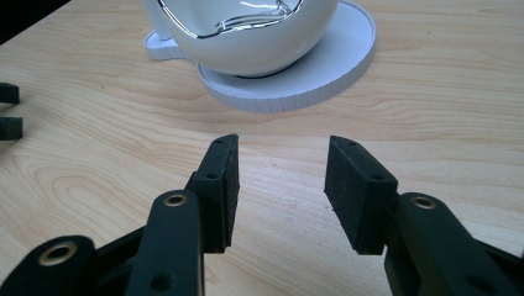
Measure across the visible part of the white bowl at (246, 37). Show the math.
Real span ~ 10.5 cm
Edges: (173, 38), (319, 38)
Apparent span = 319 - 173 = 146 px
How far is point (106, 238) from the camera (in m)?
0.180
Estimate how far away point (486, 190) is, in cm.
14.5
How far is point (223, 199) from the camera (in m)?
0.077
